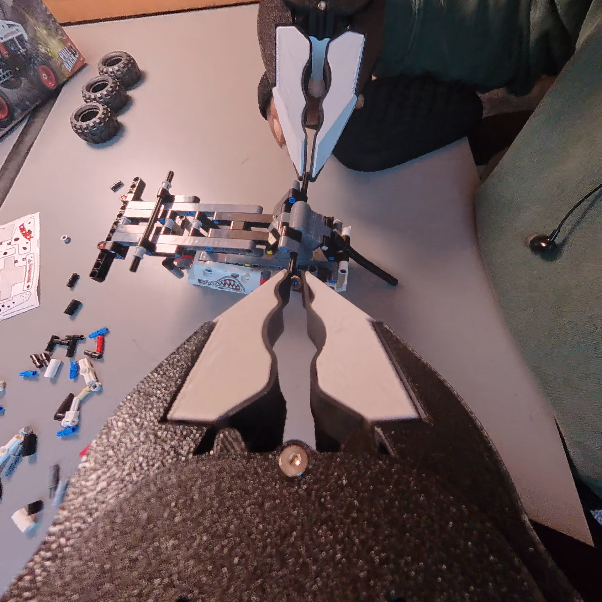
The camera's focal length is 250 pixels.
(1) For this photo, is the spot at pixel (24, 216) or the spot at pixel (224, 382) closer to the camera?
Solution: The spot at pixel (224, 382)
(2) Report the point-to-point distance between the spot at pixel (24, 216) and the spot at pixel (29, 510). Use inches. No need to be exact.
Solution: ~13 inches
(3) Please determine how far apart the spot at pixel (176, 67) and the spot at pixel (271, 335) are. Use inches. No need to be exact.
Solution: ~20 inches
